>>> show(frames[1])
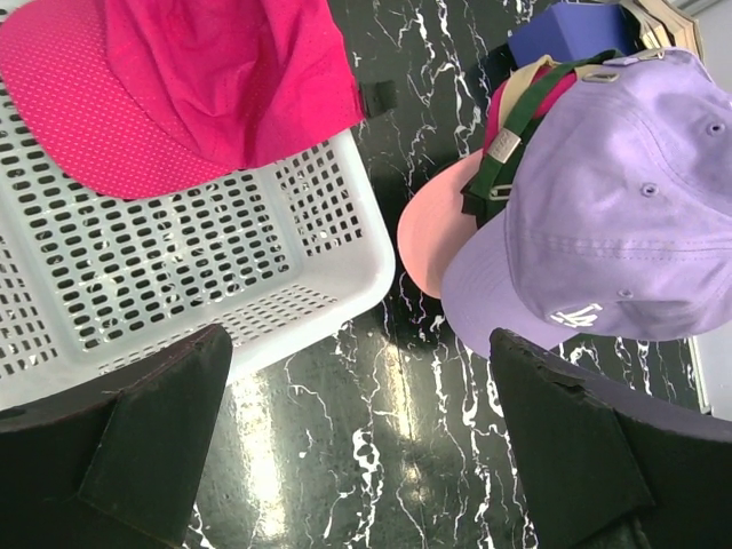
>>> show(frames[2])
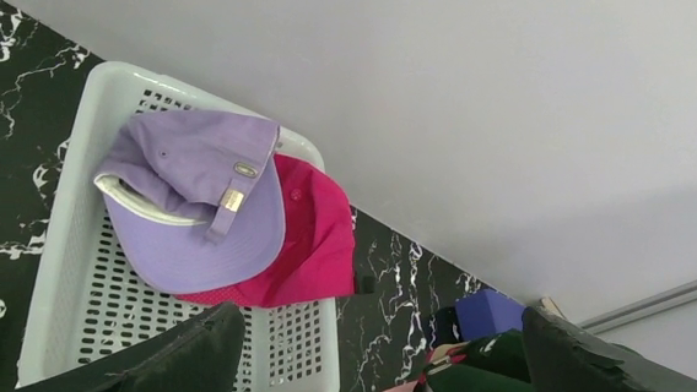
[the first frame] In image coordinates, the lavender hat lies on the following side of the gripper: right.
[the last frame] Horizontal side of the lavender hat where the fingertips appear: right
